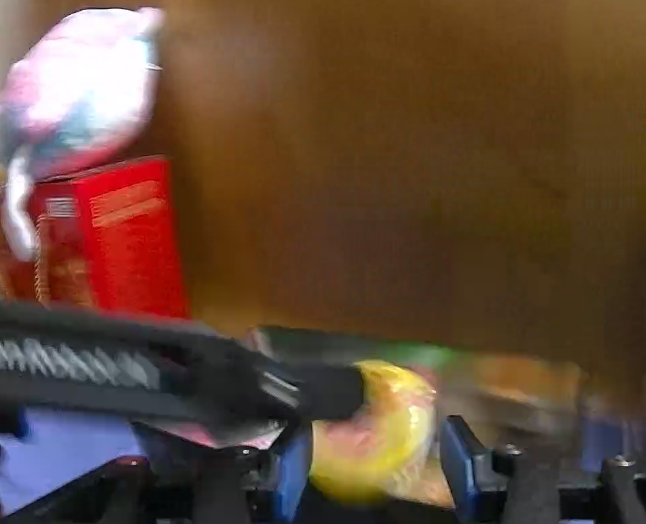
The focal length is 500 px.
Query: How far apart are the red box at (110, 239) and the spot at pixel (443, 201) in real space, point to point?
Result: ~10.3 inches
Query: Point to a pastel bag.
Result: (76, 84)
